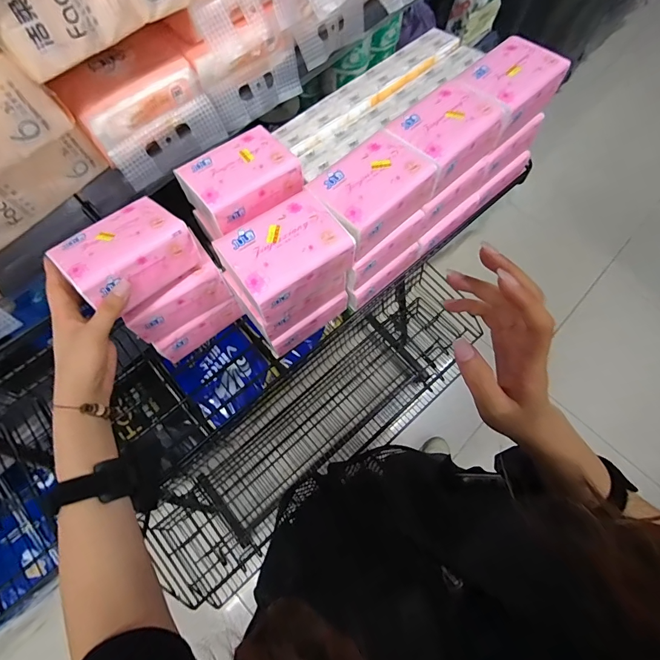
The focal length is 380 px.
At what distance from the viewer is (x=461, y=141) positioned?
42.3 centimetres

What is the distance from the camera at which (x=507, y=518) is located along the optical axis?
1.208 feet

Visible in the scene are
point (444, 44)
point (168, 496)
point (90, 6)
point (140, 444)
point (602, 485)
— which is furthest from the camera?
point (140, 444)

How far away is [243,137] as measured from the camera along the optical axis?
44.7 centimetres

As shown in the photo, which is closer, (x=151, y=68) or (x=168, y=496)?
(x=151, y=68)

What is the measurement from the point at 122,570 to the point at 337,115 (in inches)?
21.21

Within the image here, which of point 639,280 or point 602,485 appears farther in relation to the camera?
point 639,280

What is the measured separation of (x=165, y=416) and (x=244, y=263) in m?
0.76

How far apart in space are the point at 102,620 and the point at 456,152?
53.9 cm

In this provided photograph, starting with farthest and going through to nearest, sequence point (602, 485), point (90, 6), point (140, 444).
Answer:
1. point (140, 444)
2. point (90, 6)
3. point (602, 485)

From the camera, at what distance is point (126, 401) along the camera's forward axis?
990mm

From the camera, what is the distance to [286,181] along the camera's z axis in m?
0.43

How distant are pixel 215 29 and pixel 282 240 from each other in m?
0.32

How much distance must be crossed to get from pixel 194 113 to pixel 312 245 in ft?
1.00

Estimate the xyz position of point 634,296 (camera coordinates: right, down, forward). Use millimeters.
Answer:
(1293, -143, 1612)

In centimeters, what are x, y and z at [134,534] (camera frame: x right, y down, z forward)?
(-17.5, 18.3, 34.0)

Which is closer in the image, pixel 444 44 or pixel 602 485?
pixel 602 485

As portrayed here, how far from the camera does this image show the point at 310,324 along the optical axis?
1.625 feet

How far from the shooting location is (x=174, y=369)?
102.0 centimetres

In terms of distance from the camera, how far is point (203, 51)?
485mm

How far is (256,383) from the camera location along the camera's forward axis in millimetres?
1065

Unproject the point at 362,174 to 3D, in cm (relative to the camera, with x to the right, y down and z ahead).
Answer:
(3.5, -16.7, 41.0)

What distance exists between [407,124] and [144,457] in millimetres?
929
